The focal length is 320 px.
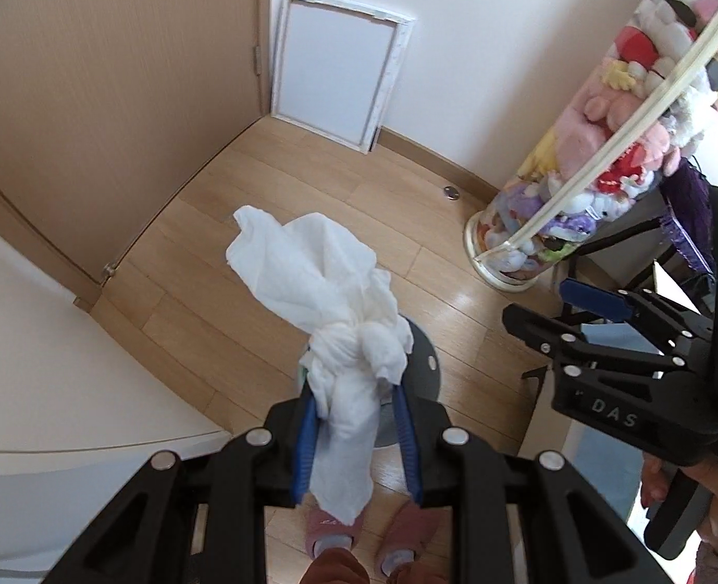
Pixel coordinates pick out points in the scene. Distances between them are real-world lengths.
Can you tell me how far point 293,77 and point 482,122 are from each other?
0.601 m

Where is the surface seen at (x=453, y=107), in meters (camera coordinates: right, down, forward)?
(0.266, -0.524, 0.770)

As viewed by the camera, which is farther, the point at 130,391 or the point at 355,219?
the point at 355,219

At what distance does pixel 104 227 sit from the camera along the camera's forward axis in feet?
1.966

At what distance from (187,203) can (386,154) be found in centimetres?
64.8

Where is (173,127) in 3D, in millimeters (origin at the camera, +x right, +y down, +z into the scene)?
(-477, -428, 645)

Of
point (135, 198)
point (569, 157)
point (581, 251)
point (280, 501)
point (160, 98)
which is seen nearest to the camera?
point (280, 501)

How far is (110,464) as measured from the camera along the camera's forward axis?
0.205 m

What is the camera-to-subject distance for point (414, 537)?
563 millimetres

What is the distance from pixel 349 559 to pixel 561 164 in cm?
87.3

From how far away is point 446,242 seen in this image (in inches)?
35.50

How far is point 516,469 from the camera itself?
0.215 ft

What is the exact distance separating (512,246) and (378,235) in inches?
14.35

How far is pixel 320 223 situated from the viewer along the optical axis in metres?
0.152

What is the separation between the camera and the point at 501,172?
876 millimetres

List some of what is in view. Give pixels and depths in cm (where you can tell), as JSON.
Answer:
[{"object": "white cabinet", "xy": [33, 356]}, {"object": "bin", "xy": [424, 366], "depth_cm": 53.6}, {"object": "crumpled white tissue", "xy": [325, 293], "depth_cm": 13.1}]

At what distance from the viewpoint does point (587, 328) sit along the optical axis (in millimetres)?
528

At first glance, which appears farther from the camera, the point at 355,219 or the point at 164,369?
the point at 355,219
